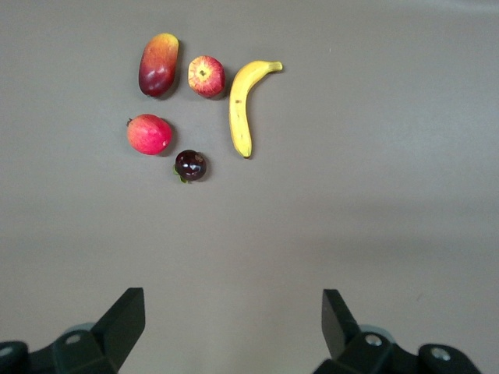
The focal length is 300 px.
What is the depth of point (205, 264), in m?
0.64
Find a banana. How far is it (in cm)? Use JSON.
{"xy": [255, 70], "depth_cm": 56.3}
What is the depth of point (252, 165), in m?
0.61
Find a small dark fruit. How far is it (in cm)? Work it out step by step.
Pixel: (189, 167)
Edge pixels: (190, 149), (190, 181)
Span in pixels = 181 − 149 = 32 px
Real span ≈ 6.0 cm
Distance from the camera = focal length × real span / span in pixels = 300 × 6.0 / 32 = 56.2 cm
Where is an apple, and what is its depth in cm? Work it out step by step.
Pixel: (207, 74)
Edge pixels: (188, 76), (224, 76)
Span in pixels = 224 − 188 = 36 px
Real span ≈ 6.4 cm
Distance from the camera = focal length × real span / span in pixels = 300 × 6.4 / 36 = 53.3 cm
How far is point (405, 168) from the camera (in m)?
0.59
